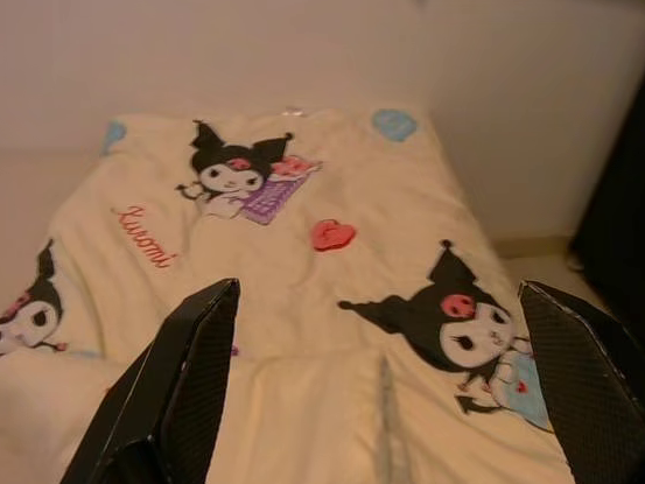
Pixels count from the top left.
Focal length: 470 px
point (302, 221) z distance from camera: 0.789 m
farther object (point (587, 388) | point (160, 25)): point (160, 25)
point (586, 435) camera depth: 0.083 m
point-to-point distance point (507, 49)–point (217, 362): 1.031 m
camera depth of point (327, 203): 0.815 m
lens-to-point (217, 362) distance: 0.096 m
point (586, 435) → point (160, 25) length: 0.996 m
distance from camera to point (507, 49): 0.952 m
